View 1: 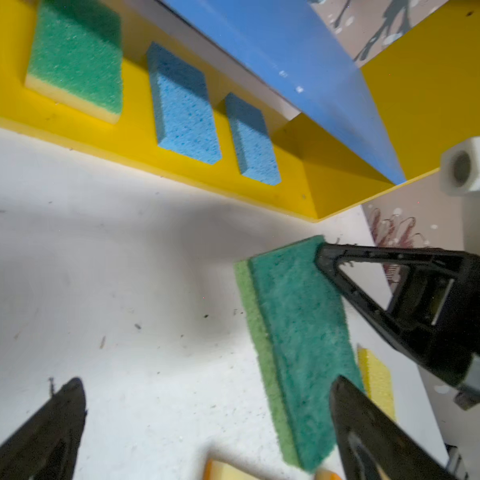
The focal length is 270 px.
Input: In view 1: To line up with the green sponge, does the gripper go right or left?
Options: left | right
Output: left
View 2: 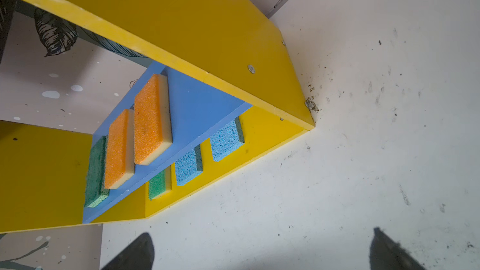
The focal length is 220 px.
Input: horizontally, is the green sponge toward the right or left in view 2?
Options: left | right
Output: left
